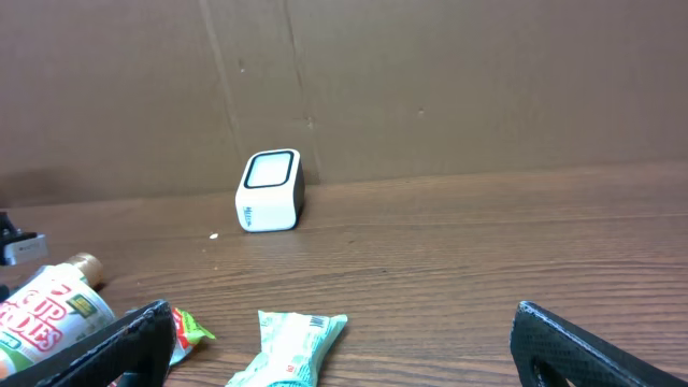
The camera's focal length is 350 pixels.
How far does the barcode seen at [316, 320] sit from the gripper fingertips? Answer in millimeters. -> approx 220 millimeters
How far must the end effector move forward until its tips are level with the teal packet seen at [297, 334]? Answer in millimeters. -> 141 millimeters more.
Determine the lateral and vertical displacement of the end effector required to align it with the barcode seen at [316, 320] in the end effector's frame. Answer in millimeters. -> Aligning the claw with the barcode seen at [316, 320] in the gripper's own frame takes 22 millimeters left and 155 millimeters down.
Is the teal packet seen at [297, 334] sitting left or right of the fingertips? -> Easy: left.
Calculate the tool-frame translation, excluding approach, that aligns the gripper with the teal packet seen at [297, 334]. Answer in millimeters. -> The gripper should go 37 millimeters left and 156 millimeters down.
